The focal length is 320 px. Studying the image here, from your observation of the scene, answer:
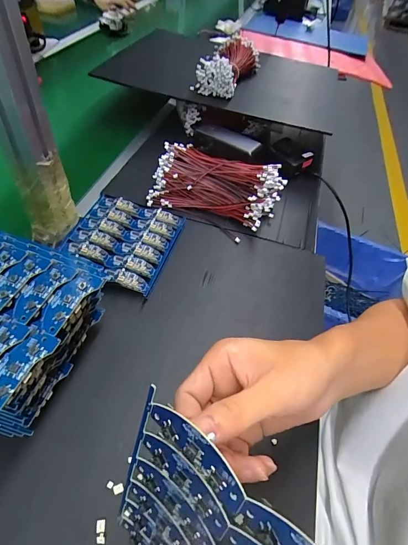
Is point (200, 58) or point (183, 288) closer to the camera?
point (183, 288)

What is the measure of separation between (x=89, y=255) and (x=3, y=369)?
8.55 inches

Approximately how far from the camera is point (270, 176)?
528mm

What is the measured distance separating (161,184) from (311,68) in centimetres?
49.6

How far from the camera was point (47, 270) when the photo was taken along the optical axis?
0.947ft

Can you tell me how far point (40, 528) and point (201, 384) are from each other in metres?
0.20

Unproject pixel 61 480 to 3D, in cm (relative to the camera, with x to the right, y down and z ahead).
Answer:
(-12.5, 18.2, 28.3)

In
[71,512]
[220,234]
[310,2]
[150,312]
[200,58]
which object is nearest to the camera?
[71,512]

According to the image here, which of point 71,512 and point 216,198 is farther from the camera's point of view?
point 216,198

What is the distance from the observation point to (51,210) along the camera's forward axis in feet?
1.30

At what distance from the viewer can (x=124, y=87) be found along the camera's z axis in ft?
1.96

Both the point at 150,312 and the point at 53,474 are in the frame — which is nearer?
the point at 53,474

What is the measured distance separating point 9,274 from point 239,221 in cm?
34.1

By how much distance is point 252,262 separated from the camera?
481 millimetres

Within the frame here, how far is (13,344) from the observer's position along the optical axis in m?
0.24

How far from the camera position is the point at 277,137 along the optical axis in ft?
2.04

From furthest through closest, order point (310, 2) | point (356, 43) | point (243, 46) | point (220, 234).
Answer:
point (310, 2) → point (356, 43) → point (243, 46) → point (220, 234)

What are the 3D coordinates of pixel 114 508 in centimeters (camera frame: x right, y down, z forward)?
(-7.6, 20.0, 27.5)

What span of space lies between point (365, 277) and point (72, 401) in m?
1.30

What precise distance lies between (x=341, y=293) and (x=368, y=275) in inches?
5.24

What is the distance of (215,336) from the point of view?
0.40 meters

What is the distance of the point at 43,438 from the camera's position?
0.30 meters

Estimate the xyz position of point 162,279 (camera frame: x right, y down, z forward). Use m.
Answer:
(-0.055, 0.010, 0.428)
